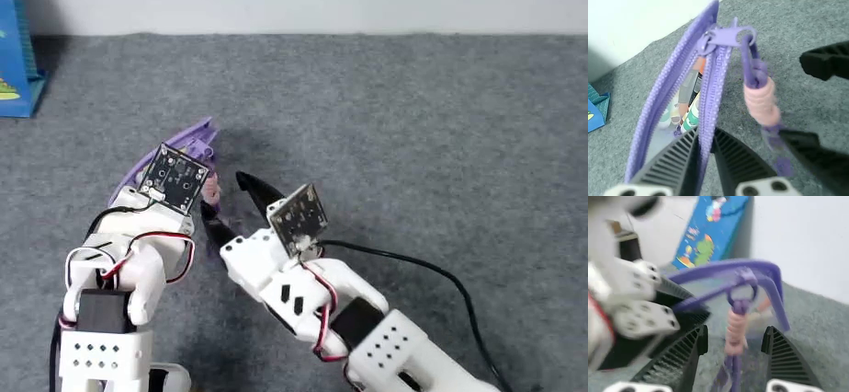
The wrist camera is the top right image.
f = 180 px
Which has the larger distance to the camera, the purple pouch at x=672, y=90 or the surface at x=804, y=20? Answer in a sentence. The surface at x=804, y=20 is the more distant one.
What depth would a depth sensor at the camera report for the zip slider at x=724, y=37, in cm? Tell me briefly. Looks like 8.1 cm.
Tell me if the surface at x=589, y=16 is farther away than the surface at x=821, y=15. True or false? True.
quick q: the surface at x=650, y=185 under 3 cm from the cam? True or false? False.
